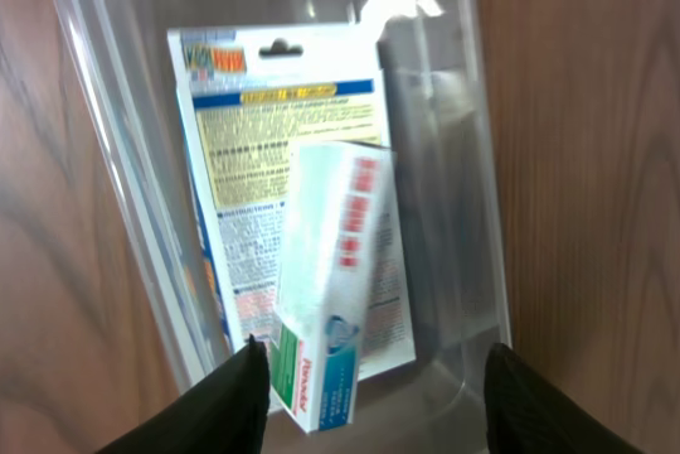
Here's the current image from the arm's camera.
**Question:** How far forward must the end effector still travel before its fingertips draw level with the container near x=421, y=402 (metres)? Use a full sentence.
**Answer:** The forward offset of the container near x=421, y=402 from the gripper's fingertips along the gripper's pointing direction is 0.144 m.

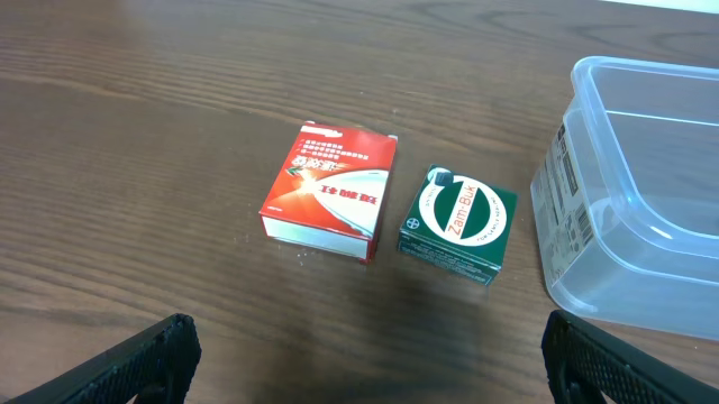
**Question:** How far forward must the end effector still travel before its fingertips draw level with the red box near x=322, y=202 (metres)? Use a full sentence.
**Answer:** The forward offset of the red box near x=322, y=202 from the gripper's fingertips along the gripper's pointing direction is 0.133 m.

